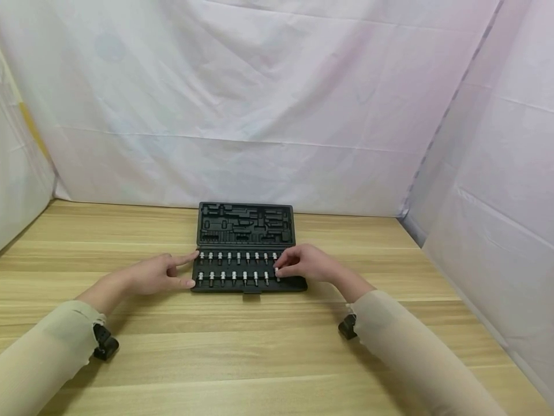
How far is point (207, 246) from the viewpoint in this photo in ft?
2.007

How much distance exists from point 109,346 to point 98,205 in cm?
43.8

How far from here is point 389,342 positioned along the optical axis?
1.339 feet

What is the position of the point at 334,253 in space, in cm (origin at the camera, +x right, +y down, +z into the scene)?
(14.5, 12.9, 69.5)

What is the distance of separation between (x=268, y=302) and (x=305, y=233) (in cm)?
26.9

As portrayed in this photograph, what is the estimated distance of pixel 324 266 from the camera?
1.633 ft

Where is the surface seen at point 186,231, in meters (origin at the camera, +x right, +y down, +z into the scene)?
(-0.223, 0.065, 0.649)

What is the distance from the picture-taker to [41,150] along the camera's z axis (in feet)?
1.928

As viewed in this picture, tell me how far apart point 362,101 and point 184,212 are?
55.0cm

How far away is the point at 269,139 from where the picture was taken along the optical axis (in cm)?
68.8

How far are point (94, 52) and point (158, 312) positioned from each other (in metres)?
0.566

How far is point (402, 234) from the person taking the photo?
811 millimetres

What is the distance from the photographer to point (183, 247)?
602mm

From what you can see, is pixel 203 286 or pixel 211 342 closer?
pixel 211 342

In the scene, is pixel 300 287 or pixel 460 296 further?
pixel 460 296

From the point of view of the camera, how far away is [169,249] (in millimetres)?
589

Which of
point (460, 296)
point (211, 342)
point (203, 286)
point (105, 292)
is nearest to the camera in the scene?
point (105, 292)

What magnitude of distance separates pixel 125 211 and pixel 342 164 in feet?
1.954

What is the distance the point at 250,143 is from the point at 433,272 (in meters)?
0.577

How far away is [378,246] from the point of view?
742 millimetres

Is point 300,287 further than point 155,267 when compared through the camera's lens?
Yes

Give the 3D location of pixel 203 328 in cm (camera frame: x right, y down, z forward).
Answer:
(-13.0, 23.6, 46.7)

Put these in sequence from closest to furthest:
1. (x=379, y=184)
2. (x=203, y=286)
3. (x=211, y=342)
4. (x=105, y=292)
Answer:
(x=105, y=292), (x=211, y=342), (x=203, y=286), (x=379, y=184)
